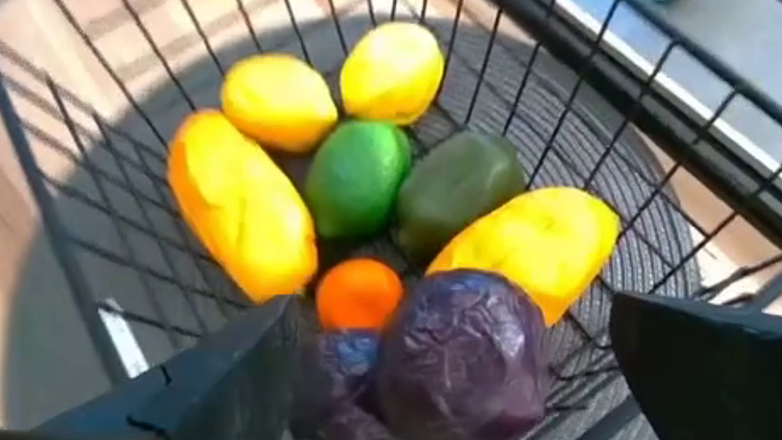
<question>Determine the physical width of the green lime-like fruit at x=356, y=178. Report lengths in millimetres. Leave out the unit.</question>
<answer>49</answer>
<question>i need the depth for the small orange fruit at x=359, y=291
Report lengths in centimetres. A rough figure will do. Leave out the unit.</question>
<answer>26</answer>
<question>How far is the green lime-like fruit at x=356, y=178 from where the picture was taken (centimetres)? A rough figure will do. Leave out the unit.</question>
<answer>28</answer>
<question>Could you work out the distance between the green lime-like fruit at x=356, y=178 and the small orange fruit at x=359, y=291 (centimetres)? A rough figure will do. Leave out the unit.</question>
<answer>6</answer>
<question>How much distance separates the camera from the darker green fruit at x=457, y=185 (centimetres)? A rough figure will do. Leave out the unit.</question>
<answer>27</answer>
